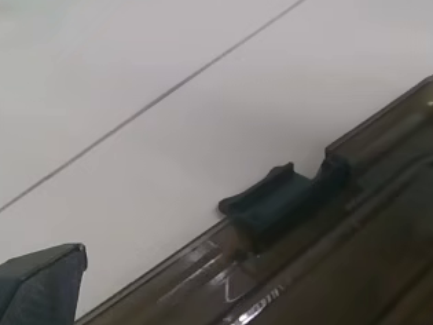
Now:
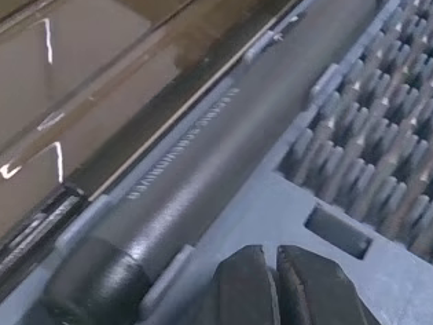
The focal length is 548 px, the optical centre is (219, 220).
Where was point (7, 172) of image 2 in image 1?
moved
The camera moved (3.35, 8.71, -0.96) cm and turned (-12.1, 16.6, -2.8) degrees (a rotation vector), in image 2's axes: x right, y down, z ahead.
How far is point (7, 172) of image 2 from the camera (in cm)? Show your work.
In image 1: it moved, so can't triangulate
Depth ~ 12.3 cm
